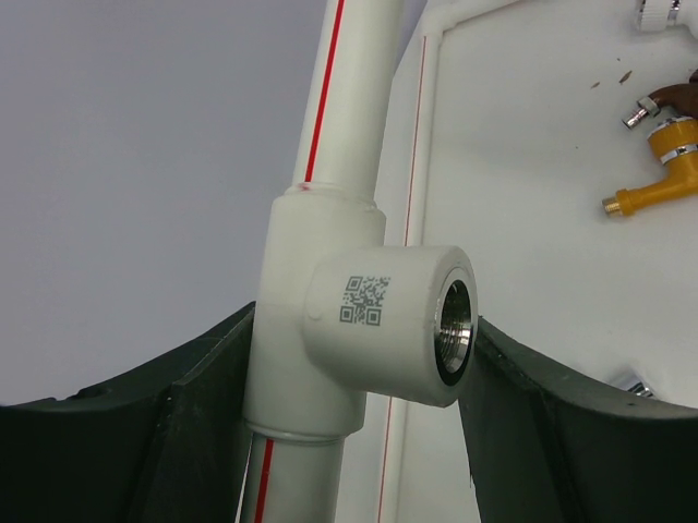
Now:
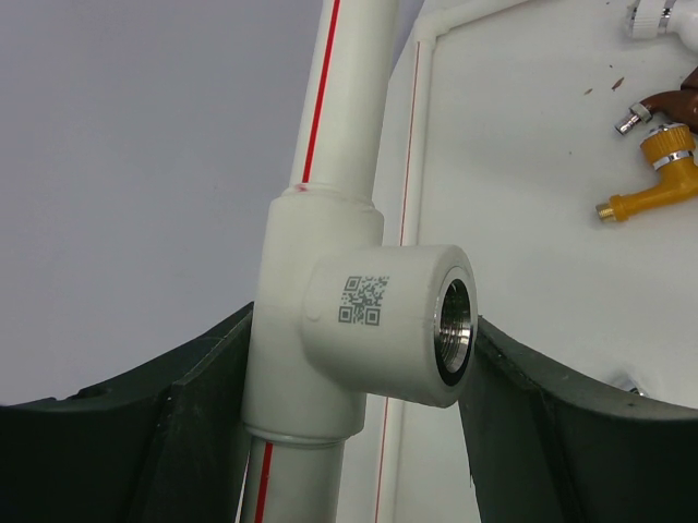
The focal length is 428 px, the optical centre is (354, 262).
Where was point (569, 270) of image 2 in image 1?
[575, 265]
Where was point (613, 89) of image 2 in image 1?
[620, 83]
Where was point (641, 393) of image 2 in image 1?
[646, 389]
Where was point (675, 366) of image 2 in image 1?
[681, 361]
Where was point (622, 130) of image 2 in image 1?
[629, 124]
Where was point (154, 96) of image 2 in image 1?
[161, 90]
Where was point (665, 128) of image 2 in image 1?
[673, 121]
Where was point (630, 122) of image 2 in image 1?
[638, 116]
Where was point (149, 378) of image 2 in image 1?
on the gripper
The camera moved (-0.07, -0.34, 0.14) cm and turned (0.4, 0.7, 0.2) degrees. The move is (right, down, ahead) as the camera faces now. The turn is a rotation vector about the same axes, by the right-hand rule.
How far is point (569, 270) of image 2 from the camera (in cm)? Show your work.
Same point in image 1: (575, 265)
Lens distortion: small
Corrected for the turn = (575, 265) rotated by (-0.4, -0.7, -0.2) degrees = (568, 267)
Shift in y = 267 - 270 = -3 px, too small to triangulate
Estimated depth: about 43.0 cm
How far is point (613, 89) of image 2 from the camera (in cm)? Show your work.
Same point in image 1: (620, 83)
Lens distortion: small
Corrected for the turn = (620, 83) rotated by (-0.4, -0.7, -0.2) degrees = (611, 87)
Shift in x = 611 - 613 = -2 px, too small to triangulate
Estimated depth: about 44.5 cm
